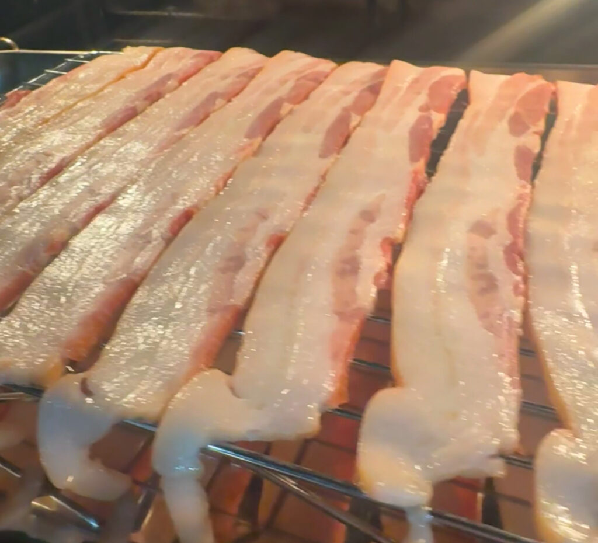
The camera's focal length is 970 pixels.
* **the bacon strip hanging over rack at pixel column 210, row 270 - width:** 3.3cm
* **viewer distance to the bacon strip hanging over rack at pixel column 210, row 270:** 35.6cm
